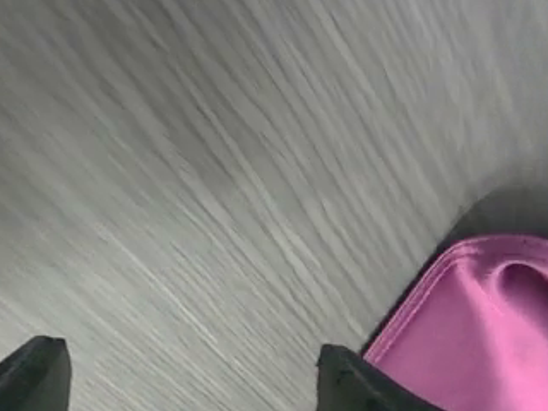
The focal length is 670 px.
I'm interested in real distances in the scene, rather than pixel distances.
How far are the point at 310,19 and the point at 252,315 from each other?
8.5 cm

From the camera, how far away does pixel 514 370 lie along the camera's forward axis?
0.804 ft

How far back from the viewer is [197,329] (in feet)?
0.636

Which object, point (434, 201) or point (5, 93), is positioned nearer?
point (5, 93)

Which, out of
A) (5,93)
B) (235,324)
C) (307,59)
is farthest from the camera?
(235,324)

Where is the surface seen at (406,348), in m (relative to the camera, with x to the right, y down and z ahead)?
(0.044, 0.048, 0.225)

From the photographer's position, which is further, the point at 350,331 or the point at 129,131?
the point at 350,331

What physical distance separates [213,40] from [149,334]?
0.275 feet

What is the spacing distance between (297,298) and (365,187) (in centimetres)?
3.9

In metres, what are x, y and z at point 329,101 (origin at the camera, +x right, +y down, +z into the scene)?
(0.014, -0.026, 0.175)

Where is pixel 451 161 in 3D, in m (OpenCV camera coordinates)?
(0.049, -0.012, 0.197)

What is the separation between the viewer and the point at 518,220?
216 mm

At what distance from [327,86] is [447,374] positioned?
0.392 ft

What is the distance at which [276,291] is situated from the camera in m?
0.197

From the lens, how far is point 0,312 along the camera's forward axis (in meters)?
0.170

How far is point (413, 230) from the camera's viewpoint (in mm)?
204

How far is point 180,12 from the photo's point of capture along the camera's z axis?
153 mm

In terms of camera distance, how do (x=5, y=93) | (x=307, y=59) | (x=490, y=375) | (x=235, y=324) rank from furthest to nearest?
(x=490, y=375)
(x=235, y=324)
(x=307, y=59)
(x=5, y=93)

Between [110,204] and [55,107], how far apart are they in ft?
0.093

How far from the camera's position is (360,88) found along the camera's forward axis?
0.580 feet

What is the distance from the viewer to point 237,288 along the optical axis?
0.192 m

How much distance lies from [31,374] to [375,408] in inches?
2.43

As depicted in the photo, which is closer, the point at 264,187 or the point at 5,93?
the point at 5,93
